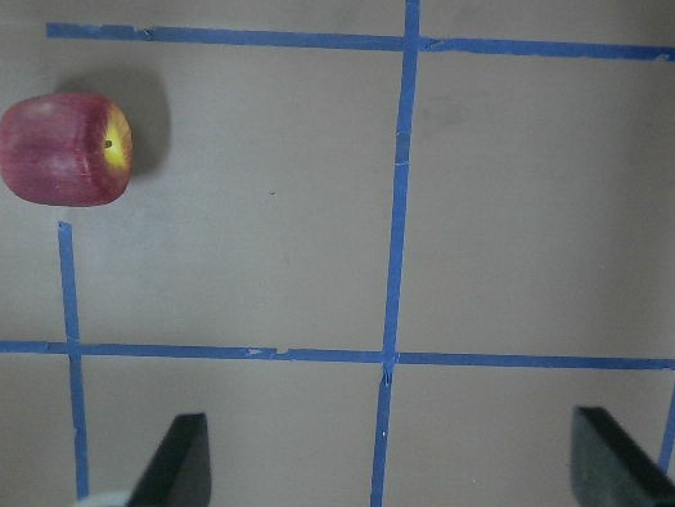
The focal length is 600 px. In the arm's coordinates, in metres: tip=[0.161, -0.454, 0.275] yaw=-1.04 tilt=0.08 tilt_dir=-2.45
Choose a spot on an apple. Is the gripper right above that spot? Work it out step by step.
Apple: pixel (63, 143)
Spot straight below the gripper: (354, 213)
Error right in the picture: about -0.175 m
Error up in the picture: about 0.062 m
Picture right, in the arm's axes = (cos(yaw), sin(yaw)) = (cos(-1.04), sin(-1.04)) = (0.506, -0.862)
Picture up, in the arm's axes = (-sin(yaw), cos(yaw)) = (0.862, 0.506)
Move = error right * picture right + error up * picture up = -0.175 * (0.506, -0.862) + 0.062 * (0.862, 0.506) = (-0.035, 0.182) m
Target = tip + move = (0.161, -0.454) + (-0.035, 0.182) = (0.126, -0.272) m
Length of the move = sqrt((-0.035)^2 + 0.182^2) = 0.185 m
Lined up (within 0.02 m)? 0.185 >= 0.02, so no
